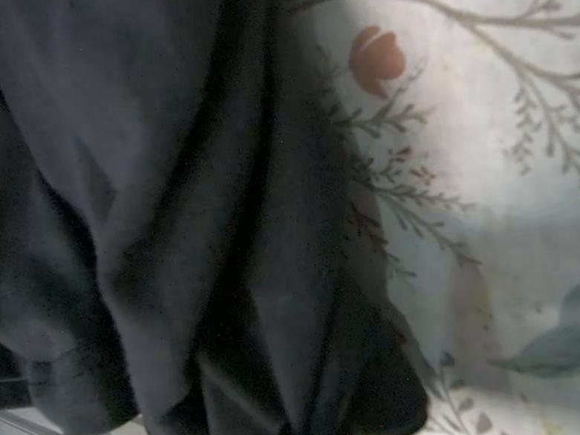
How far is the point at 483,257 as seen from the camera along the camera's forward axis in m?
0.093

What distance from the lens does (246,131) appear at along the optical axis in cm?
9.7

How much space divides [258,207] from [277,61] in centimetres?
2.8

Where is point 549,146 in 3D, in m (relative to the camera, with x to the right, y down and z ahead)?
(0.042, -0.011, 0.078)

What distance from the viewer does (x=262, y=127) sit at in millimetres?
100

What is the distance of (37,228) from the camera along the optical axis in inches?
5.50

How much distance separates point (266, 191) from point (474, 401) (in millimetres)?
61

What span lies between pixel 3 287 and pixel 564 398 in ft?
0.452

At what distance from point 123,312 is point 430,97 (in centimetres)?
8.0

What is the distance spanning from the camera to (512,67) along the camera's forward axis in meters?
0.077

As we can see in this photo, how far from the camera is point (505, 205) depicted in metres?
0.086

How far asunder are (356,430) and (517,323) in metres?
0.040

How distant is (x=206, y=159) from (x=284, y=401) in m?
0.047

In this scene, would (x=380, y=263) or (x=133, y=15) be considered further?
(x=380, y=263)

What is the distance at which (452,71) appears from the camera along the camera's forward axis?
83mm

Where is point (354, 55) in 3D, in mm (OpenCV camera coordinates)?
(12, -29, 92)

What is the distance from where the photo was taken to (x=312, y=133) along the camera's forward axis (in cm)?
9.9

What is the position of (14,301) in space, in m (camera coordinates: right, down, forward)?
(-0.073, 0.020, 0.141)

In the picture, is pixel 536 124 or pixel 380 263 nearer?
pixel 536 124

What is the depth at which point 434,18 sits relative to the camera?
8.1 centimetres
